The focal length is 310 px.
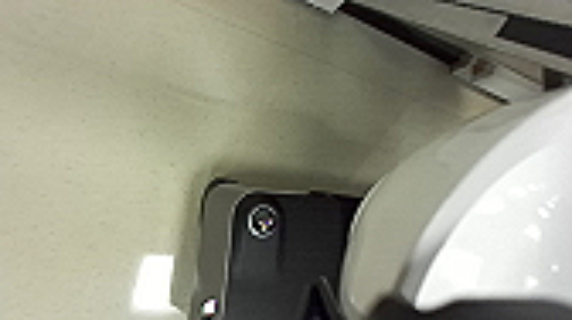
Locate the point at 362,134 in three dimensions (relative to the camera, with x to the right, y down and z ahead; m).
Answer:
(0.251, -0.084, 1.013)

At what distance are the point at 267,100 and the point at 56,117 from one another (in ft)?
1.663

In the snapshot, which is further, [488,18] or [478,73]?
[478,73]

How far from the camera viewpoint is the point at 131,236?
719 millimetres

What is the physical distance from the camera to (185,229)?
0.762 metres

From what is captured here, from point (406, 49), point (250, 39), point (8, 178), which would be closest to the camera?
point (8, 178)

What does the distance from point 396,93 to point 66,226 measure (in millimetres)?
1044

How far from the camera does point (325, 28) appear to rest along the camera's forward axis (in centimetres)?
100.1

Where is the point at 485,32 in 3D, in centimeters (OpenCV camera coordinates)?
(28.4, -18.2, 43.9)

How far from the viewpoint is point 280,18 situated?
3.081 ft

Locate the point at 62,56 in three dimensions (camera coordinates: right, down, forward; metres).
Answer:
(-0.511, -0.239, 0.707)

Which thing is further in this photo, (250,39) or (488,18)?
(250,39)

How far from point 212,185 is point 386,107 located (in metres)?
0.679

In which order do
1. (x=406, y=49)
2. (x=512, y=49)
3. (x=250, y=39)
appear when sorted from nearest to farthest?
1. (x=512, y=49)
2. (x=250, y=39)
3. (x=406, y=49)

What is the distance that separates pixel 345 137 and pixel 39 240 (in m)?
0.825

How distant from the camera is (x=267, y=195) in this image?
0.548m

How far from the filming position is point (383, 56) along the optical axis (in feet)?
3.572

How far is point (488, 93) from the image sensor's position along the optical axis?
126.0cm

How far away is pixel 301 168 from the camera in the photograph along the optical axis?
0.903m

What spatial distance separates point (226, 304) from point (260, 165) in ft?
1.410

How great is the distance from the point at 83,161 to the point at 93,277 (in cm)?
26.1

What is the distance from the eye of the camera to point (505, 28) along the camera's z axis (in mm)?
415

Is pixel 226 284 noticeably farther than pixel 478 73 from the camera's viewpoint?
No
